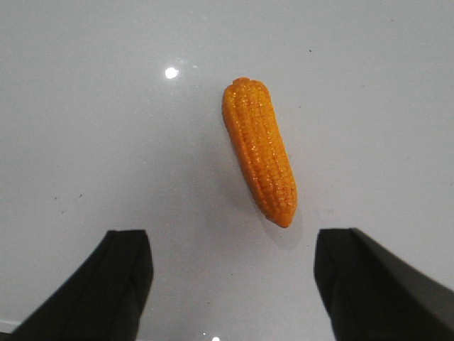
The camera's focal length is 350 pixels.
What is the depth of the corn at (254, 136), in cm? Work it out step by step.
Physical span ~ 13.6 cm
Edge pixels: (238, 78), (281, 227)
Span in pixels = sqrt((281 - 238)**2 + (227 - 78)**2) = 155 px
Depth = focal length * physical span / span in pixels = 350 * 13.6 / 155 = 30.7 cm
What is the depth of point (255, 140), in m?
0.30
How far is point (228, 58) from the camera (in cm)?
36.6
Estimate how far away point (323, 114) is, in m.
0.34
